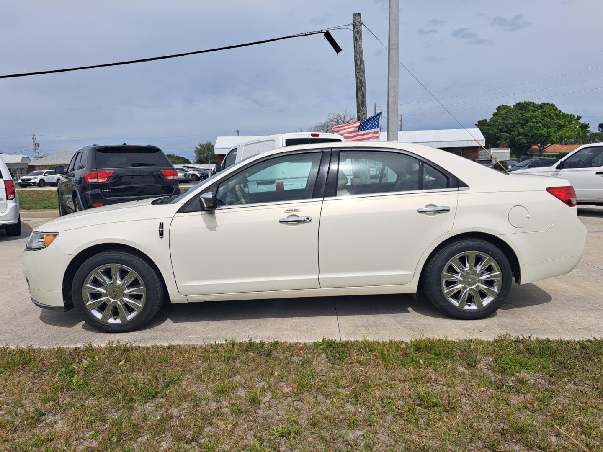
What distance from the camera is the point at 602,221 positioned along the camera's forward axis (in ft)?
32.8

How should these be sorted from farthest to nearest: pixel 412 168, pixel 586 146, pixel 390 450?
pixel 586 146 > pixel 412 168 > pixel 390 450

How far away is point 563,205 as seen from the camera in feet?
13.1

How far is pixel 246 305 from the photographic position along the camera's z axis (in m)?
4.68

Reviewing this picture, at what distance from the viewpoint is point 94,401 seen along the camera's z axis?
9.27ft

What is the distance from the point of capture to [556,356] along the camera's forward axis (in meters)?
3.17

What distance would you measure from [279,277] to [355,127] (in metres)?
9.40

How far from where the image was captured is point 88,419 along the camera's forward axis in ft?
8.61

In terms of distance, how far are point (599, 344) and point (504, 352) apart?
769 mm

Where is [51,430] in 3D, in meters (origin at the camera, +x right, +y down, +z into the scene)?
(-1.48, 1.21, 2.55)

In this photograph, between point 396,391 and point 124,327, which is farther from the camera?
point 124,327

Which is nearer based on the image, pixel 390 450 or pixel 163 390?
pixel 390 450

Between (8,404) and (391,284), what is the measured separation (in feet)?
10.0

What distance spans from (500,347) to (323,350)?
4.51 feet

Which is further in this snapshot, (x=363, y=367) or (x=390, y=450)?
(x=363, y=367)

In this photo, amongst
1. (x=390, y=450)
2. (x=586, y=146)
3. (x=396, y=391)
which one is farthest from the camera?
(x=586, y=146)

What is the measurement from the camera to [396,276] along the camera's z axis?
395cm

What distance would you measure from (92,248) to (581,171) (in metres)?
11.1

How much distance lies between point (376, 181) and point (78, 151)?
344 inches

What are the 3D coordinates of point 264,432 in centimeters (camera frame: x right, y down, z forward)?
(-21, 119, 248)

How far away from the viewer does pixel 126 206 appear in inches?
170

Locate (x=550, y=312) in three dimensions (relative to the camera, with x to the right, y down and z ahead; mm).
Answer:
(2383, 833, 4137)

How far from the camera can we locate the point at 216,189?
156 inches
